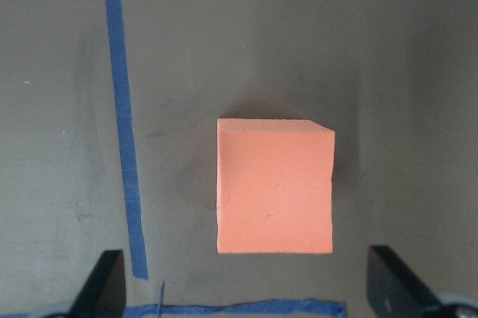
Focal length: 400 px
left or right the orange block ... Right.
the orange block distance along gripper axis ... 4.1 cm.
